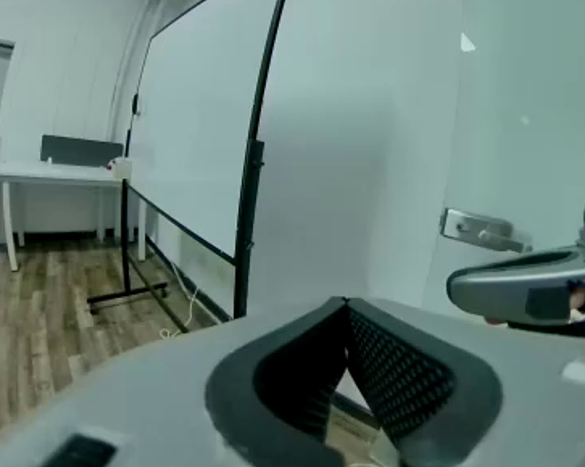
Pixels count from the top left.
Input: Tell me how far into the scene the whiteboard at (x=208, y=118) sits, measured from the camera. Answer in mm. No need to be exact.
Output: 701 mm or so.
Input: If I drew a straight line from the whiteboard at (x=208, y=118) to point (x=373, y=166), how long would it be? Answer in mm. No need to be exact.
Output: Around 584 mm.
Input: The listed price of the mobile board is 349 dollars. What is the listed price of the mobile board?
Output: 349 dollars
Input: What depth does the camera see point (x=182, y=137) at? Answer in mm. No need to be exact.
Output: Point (x=182, y=137) sits about 823 mm away.
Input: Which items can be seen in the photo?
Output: The photo shows a whiteboard on a dark wheeled stand, a white table, a metal door handle, a white cable, and dark gripper fingers.
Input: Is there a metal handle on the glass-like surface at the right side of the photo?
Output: Yes, a metal handle is visible on the right side.
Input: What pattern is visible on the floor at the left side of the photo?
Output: The floor has a wood-grain plank pattern in brown and greyish tones.
